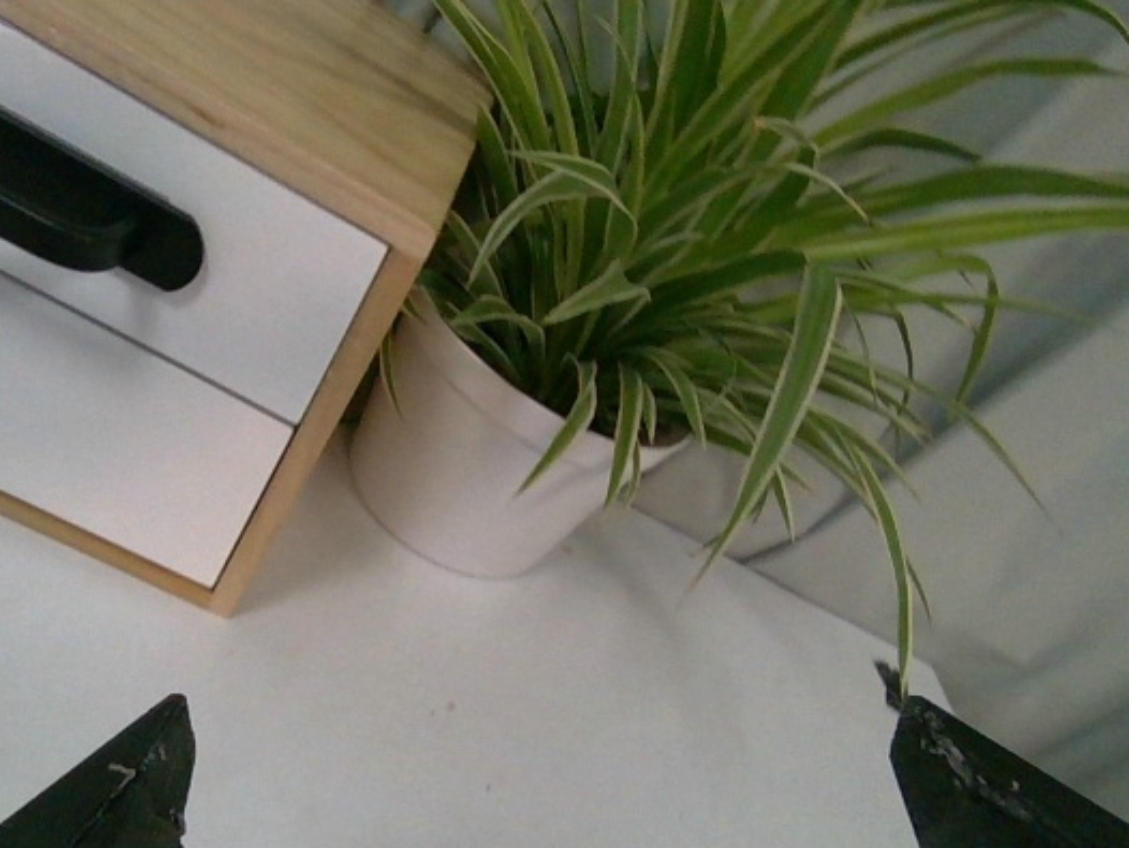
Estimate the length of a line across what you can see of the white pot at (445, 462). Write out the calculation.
Real size ~ 13.5 cm
Edges: (374, 388), (563, 537)
Size in pixels = sqrt((563 - 374)**2 + (537 - 388)**2) = 241 px
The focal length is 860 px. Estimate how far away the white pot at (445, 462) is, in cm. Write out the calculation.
Depth = focal length * real size / size in pixels = 860 * 13.5 / 241 = 48.2 cm
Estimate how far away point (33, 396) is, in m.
0.329
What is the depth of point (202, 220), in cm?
27.8
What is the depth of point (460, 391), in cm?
41.5
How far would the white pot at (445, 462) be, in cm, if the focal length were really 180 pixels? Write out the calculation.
Depth = focal length * real size / size in pixels = 180 * 13.5 / 241 = 10.1 cm
